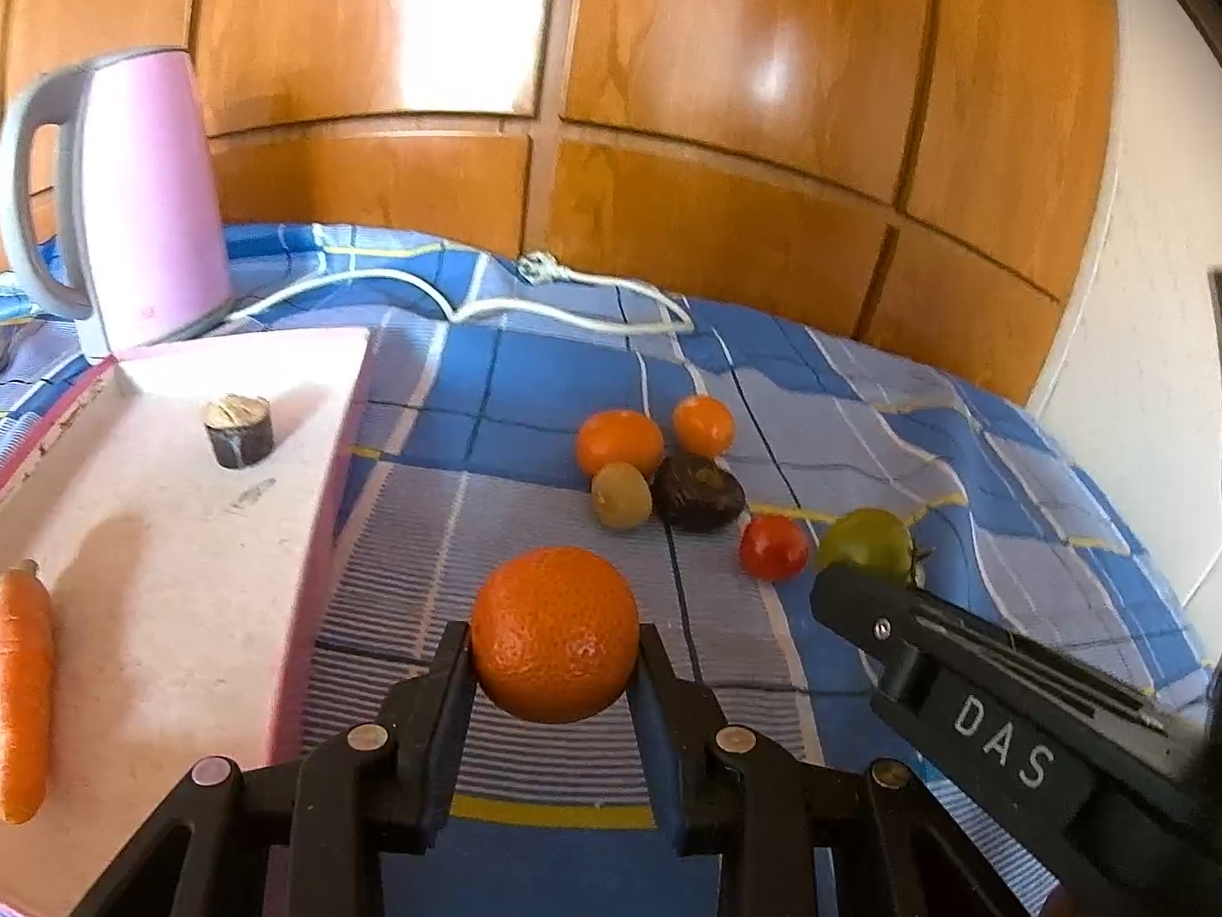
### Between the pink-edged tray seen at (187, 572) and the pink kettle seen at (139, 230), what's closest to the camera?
pink-edged tray

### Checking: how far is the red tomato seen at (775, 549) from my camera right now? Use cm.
20.7

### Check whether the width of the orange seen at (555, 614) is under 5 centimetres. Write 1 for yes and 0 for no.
1

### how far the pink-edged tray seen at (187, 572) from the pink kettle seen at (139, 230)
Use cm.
27.2

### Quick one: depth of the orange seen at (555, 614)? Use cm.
10.1

